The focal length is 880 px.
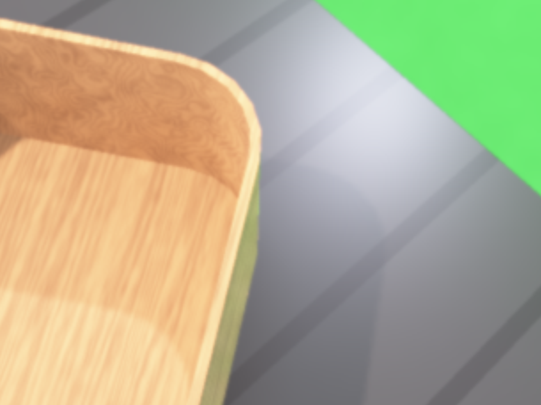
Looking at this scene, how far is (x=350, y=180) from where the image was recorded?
377 millimetres

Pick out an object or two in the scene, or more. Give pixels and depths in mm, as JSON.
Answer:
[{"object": "bin", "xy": [7, 301], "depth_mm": 346}]

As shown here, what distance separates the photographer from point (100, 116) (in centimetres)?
35.2

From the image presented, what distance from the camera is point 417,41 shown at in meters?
0.716

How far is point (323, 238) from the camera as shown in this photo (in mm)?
364
